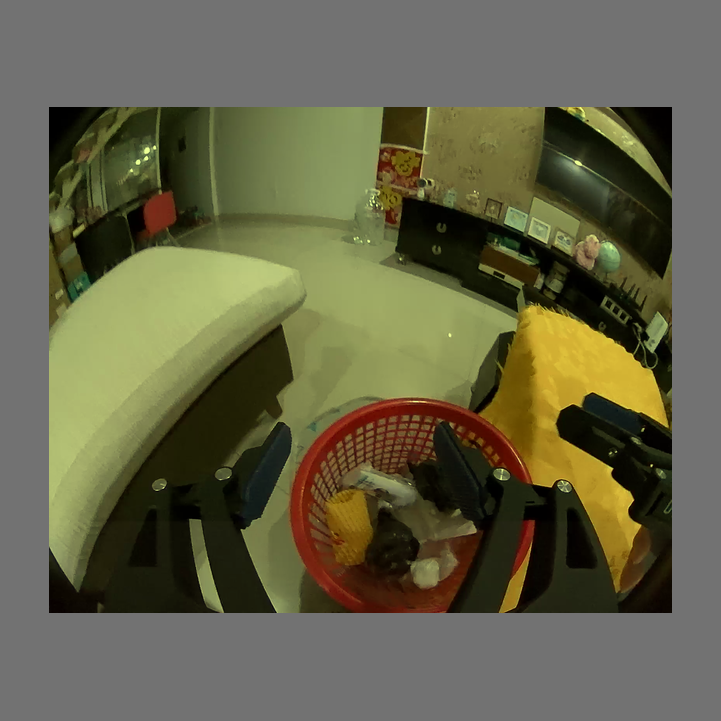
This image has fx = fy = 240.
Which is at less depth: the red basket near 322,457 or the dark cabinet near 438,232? red basket
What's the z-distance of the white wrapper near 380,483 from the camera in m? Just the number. 0.207
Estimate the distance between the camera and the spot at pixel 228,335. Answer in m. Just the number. 0.294
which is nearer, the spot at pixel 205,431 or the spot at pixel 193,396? spot at pixel 193,396
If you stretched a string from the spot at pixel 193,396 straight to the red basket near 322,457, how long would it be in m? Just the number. 0.220
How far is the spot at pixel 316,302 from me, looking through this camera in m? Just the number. 1.055
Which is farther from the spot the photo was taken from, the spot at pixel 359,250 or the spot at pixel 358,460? spot at pixel 359,250
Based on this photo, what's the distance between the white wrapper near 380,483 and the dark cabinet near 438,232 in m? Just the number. 1.326
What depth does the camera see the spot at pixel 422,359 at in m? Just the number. 0.848
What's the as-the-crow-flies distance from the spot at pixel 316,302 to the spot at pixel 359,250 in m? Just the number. 0.722
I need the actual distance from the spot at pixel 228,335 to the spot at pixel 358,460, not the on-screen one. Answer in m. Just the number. 0.235
